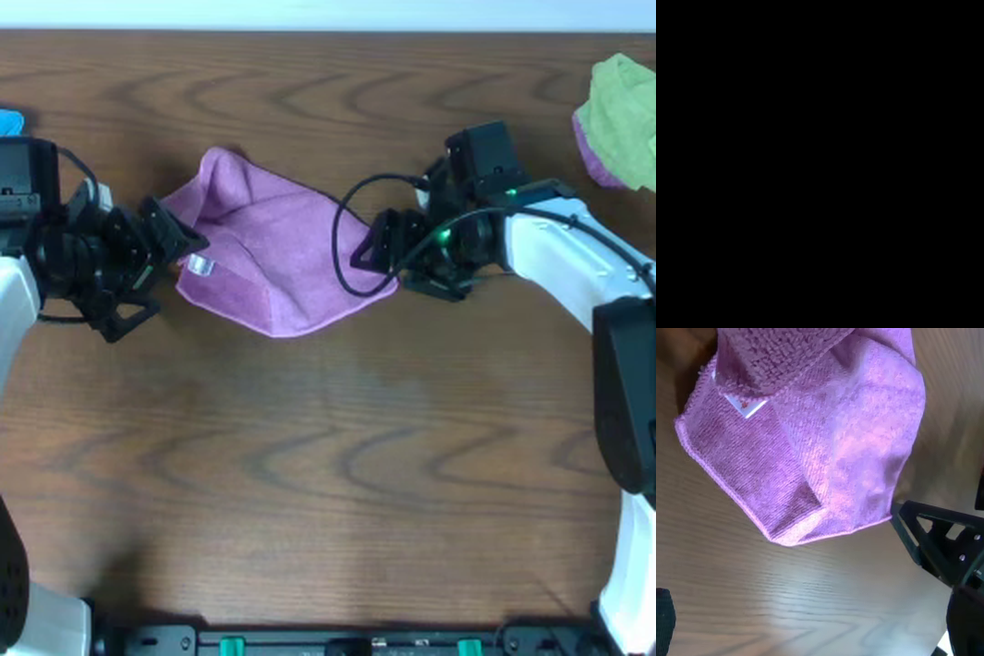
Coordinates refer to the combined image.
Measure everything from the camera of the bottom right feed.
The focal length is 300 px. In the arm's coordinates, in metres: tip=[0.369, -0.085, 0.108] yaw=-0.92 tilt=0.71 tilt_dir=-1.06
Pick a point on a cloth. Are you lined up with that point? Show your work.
Cloth: at (812, 439)
Spot straight below the gripper: (670, 468)
Gap right in the picture ≈ 0.068 m
Gap up in the picture ≈ 0.016 m
Picture right, in the arm's axes = (cos(yaw), sin(yaw)) = (cos(-0.92), sin(-0.92)) = (0.606, -0.796)
Picture up, in the arm's axes = (-sin(yaw), cos(yaw)) = (0.796, 0.606)
Move = gap right × picture right + gap up × picture up = 0.068 × (0.606, -0.796) + 0.016 × (0.796, 0.606) = (0.054, -0.044) m
Target = tip + move = (0.369, -0.085) + (0.054, -0.044) = (0.423, -0.129) m
Distance to move = √(0.054² + (-0.044)²) = 0.070 m
Lined up (within 0.02 m)? 0.070 ≥ 0.02, so no
